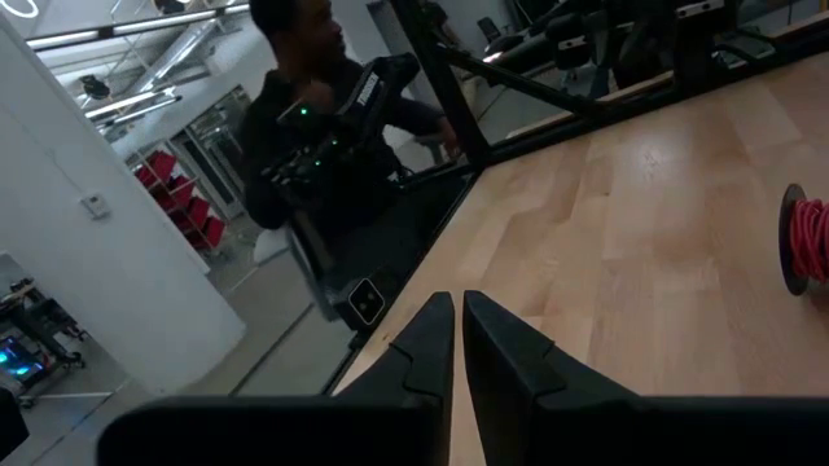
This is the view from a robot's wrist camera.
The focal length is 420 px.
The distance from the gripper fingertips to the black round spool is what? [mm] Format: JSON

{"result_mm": 267}

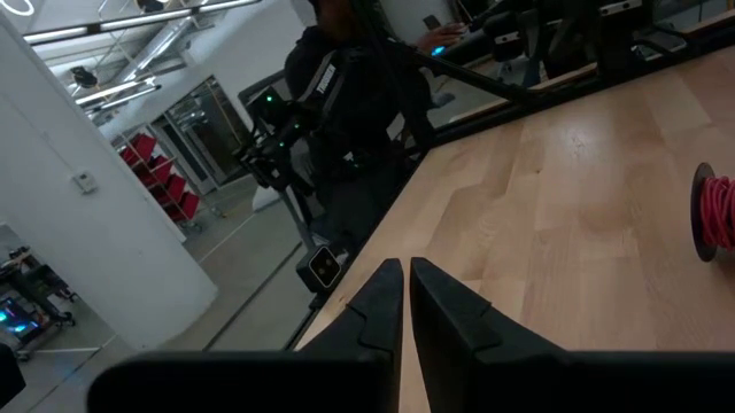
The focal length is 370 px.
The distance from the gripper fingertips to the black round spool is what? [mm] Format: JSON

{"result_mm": 268}

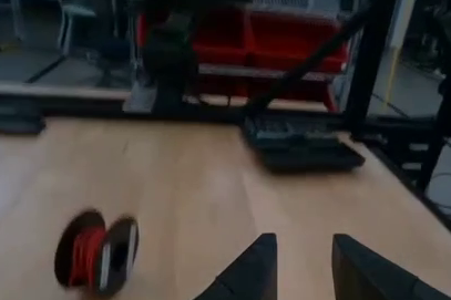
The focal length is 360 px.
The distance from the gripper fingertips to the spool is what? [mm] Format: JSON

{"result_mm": 213}

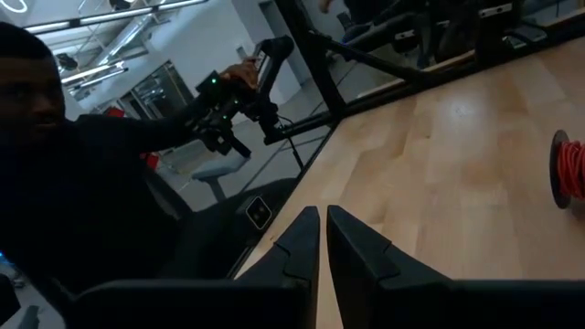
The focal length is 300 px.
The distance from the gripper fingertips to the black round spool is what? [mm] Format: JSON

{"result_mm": 267}

